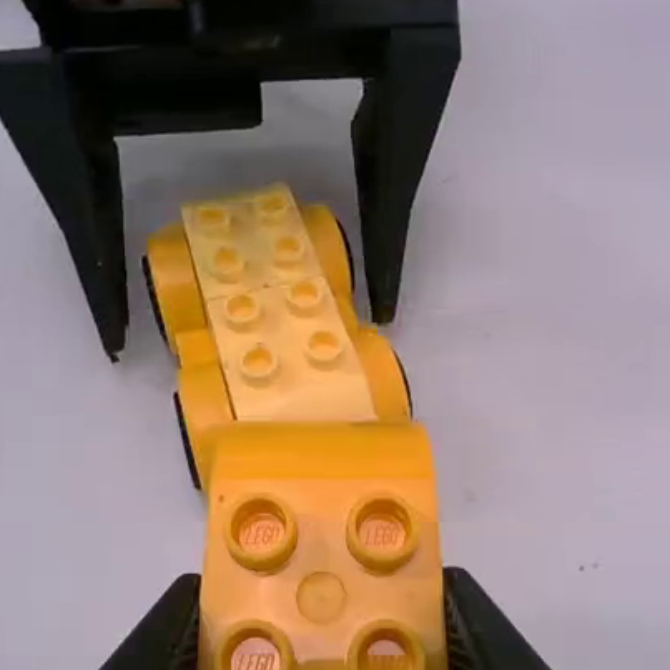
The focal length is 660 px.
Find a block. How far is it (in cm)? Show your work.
Pixel: (321, 599)
Endpoints: (200, 591), (441, 591)
Apparent size = 441 - 200 = 241 px
Real size ≈ 3.1 cm
Depth = focal length * real size / apparent size = 660 * 3.1 / 241 = 8.5 cm
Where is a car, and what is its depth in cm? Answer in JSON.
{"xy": [266, 320], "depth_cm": 16.3}
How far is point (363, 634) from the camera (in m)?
0.08
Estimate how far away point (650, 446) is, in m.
0.19
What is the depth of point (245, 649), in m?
0.08
